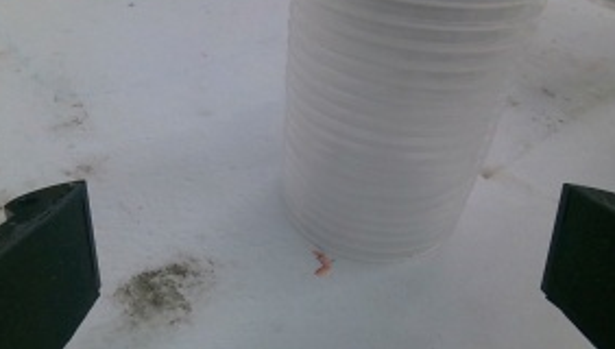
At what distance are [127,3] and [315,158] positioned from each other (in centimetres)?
26.2

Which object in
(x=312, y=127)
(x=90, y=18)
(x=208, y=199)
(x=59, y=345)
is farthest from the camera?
(x=90, y=18)

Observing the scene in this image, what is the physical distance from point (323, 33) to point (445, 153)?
0.166 ft

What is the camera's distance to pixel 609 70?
1.016 feet

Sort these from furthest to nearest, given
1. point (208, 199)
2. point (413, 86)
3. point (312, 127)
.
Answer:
point (208, 199) → point (312, 127) → point (413, 86)

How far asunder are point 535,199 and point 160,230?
0.15m

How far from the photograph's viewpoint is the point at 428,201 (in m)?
0.16

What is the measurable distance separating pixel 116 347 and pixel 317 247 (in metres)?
0.07

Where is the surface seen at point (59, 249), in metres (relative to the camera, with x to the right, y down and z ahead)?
(-0.043, 0.013, 0.078)

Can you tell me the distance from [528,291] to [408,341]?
50mm

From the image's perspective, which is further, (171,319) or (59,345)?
(171,319)

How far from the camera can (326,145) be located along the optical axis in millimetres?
150

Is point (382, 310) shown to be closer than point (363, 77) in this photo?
No

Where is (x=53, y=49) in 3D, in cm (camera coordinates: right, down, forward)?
(-15.4, -7.6, 27.9)

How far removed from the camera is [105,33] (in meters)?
0.30

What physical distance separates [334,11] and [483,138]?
0.06 meters

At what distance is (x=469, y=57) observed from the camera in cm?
12.7

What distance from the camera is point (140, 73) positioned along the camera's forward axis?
26.5 cm

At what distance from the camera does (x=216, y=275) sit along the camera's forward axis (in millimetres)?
158

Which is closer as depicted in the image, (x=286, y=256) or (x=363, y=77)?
(x=363, y=77)

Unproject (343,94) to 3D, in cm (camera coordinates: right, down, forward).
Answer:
(1.0, -2.3, 13.8)

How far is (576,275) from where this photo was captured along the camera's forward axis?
0.09 meters

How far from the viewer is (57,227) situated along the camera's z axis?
7.8cm
